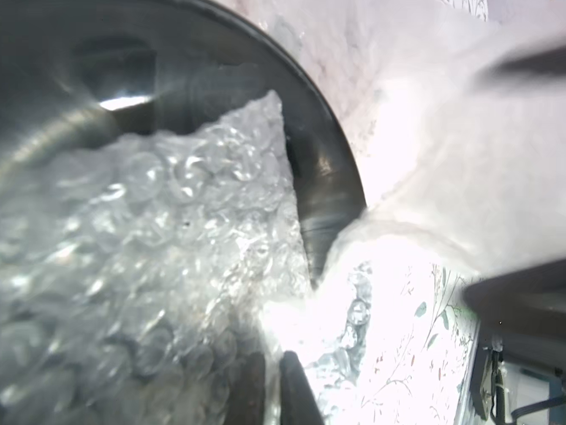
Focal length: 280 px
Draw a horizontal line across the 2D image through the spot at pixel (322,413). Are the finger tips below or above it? Above
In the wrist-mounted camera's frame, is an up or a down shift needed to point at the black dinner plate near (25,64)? Up
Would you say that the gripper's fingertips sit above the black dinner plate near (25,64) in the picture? No
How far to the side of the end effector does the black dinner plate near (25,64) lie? Left 5.2cm
